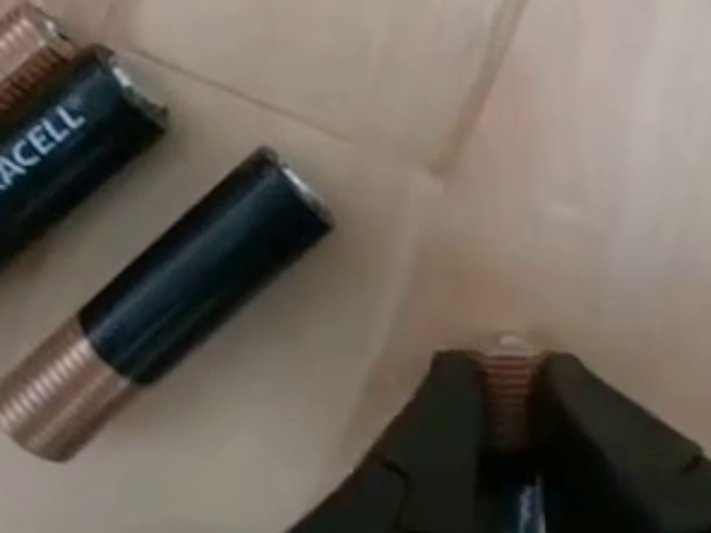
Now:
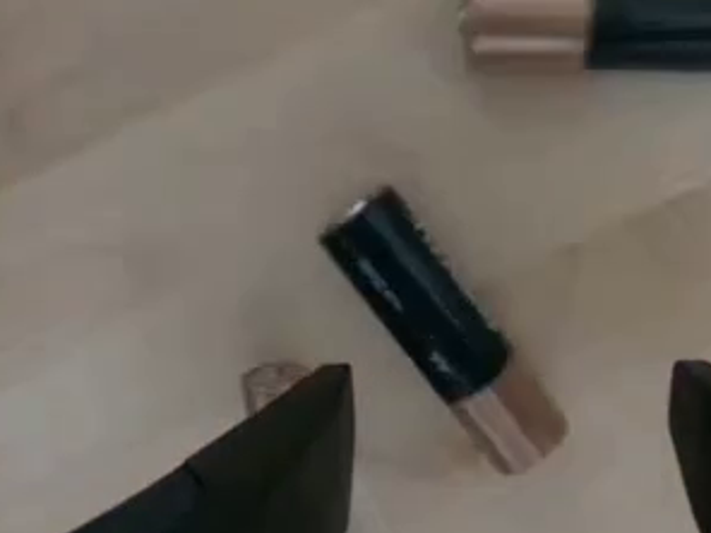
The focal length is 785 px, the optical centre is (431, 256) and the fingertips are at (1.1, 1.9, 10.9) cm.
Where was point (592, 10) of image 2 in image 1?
[95, 352]
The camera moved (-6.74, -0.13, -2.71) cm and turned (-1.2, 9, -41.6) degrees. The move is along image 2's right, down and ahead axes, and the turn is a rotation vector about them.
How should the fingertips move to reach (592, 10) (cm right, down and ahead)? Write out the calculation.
Same point in image 1: (95, 352)
Lens distortion: small
Corrected for the turn = (95, 352) rotated by (1.2, -9, 41.6) degrees = (-23, 30)
Disparity in x = -23 - 592 = -615 px
Pixels from centre = -23 - 431 = -454 px
Depth = (focal length * move right - pixels from centre * move ahead) / disparity = (785 * (-6.74) - (-454) * (-2.71)) / (-615) = (-5290.9 - 1230.34) / (-615) = -6521.24 / (-615) = 10.6 cm
Right of the camera = (x - centre x) * depth / focal length = (592 - 431) * 10.6 / 785 = 2.2 cm
Down from the camera = (y - centre y) * depth / focal length = (10 - 256) * 10.6 / 785 = -3.3 cm
Offset = (right, down, depth) - fingertips = (2.2, -3.3, 10.6) - (1.1, 1.9, 10.9) = (1.1, -5.2, -0.3) cm
Would closing now pinch that exact spot? no
